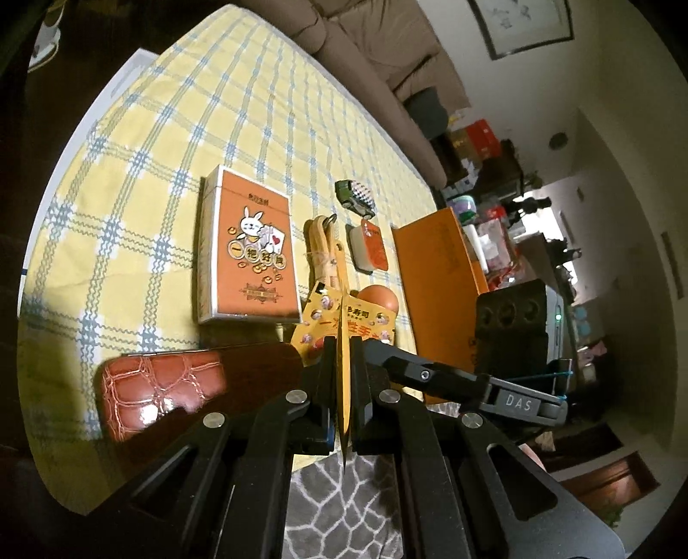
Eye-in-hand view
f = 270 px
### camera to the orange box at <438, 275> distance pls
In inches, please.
12.1 in

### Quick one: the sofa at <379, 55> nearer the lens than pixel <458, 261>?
No

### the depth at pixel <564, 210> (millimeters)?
2944 mm

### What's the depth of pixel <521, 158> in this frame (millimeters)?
2466 mm

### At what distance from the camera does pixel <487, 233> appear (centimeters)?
85.6 cm

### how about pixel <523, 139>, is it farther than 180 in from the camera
No

